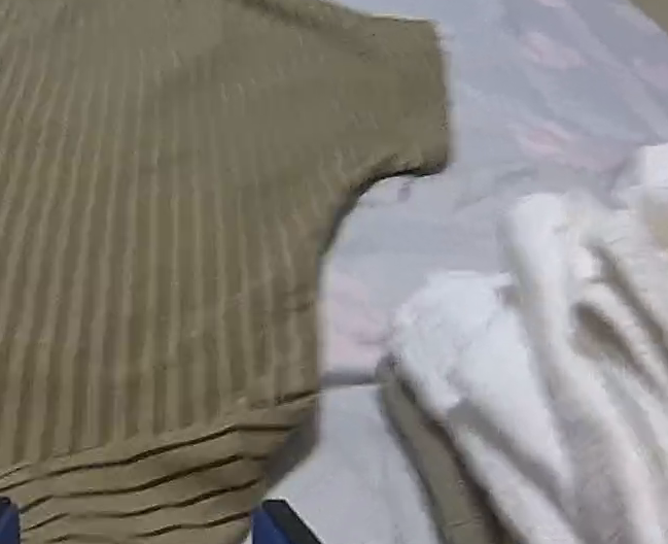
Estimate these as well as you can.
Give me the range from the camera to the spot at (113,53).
Roughly 0.513 m
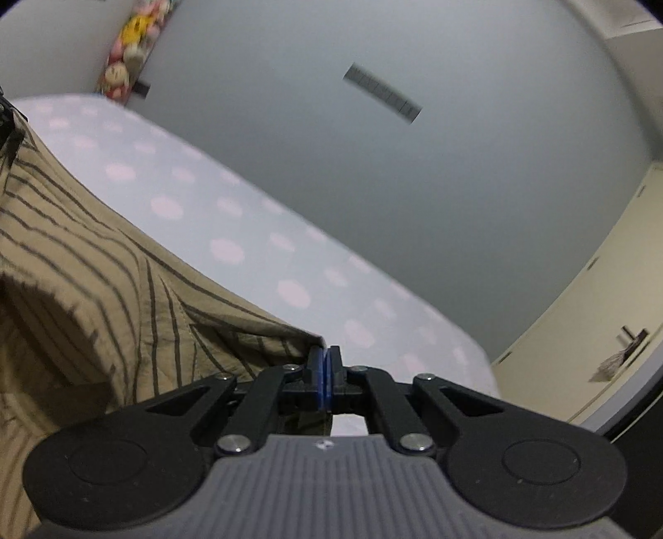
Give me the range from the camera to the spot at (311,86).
Roughly 1.159 m
